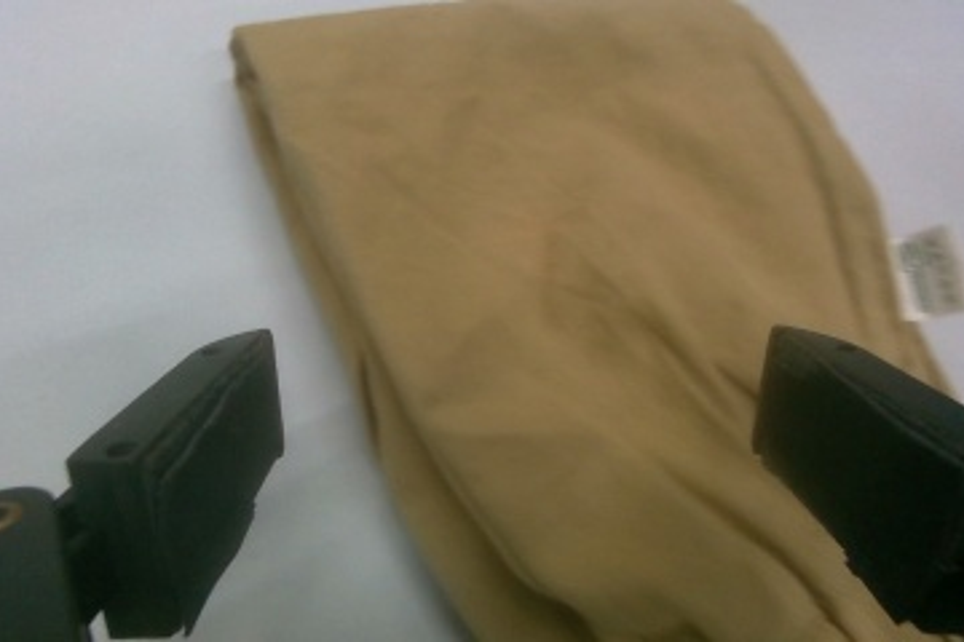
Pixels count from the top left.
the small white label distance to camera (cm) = 16
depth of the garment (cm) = 15
